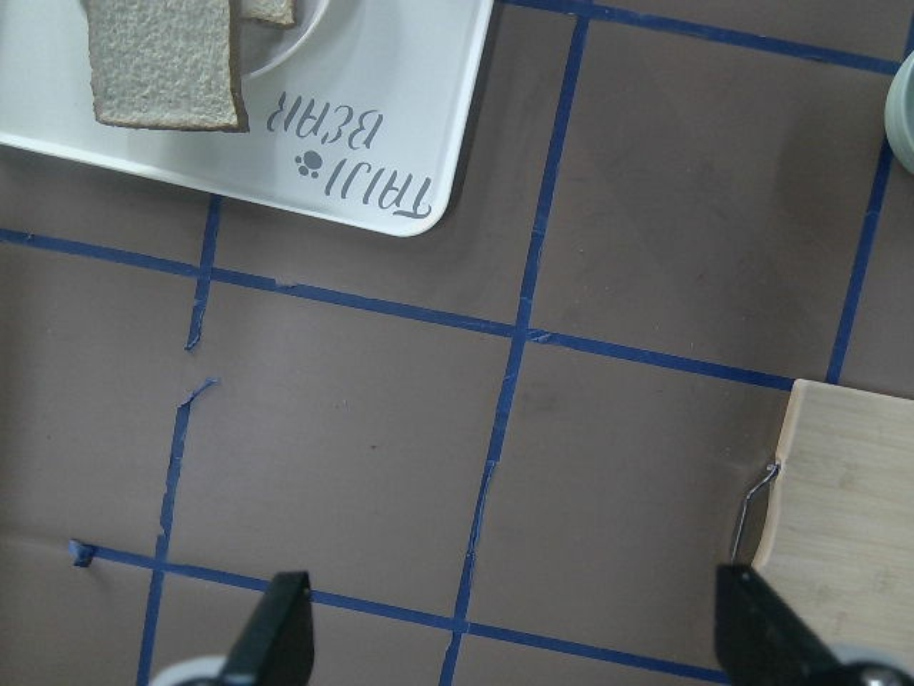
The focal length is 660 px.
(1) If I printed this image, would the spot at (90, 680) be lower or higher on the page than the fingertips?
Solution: Lower.
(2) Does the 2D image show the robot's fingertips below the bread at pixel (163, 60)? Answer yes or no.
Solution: Yes.
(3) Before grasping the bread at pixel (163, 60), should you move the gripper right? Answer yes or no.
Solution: no
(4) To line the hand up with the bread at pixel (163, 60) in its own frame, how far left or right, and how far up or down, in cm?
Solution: Left 20.7 cm, up 21.7 cm.
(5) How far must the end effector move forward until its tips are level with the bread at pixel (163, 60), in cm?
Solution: Approx. 29.3 cm.
